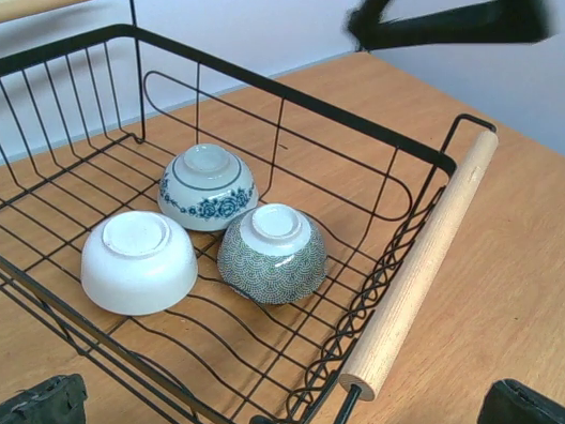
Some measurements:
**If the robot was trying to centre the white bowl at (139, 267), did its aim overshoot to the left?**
No.

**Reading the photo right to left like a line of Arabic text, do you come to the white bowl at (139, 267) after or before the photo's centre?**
After.

